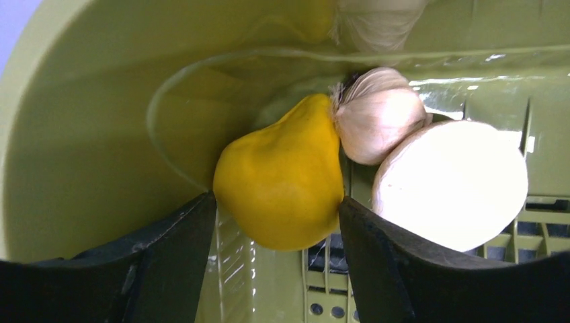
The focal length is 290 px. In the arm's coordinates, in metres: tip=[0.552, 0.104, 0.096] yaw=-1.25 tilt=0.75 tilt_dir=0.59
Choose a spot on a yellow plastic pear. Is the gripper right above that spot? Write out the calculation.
Yellow plastic pear: pixel (277, 175)
Where the gripper would land: (276, 200)
Error right in the image ≈ 0.004 m
Error up in the image ≈ 0.015 m
Image right, in the arm's axes = (cos(yaw), sin(yaw)) = (cos(-1.25), sin(-1.25)) = (0.315, -0.949)
Image up, in the arm's axes = (-sin(yaw), cos(yaw)) = (0.949, 0.315)
Move = error right × image right + error up × image up = 0.004 × (0.315, -0.949) + 0.015 × (0.949, 0.315) = (0.015, 0.001) m
New position = tip + move = (0.552, 0.104) + (0.015, 0.001) = (0.567, 0.105) m
Distance to move = √(0.015² + 0.001²) = 0.015 m
Lined up (within 0.02 m)? 0.015 < 0.02, so yes
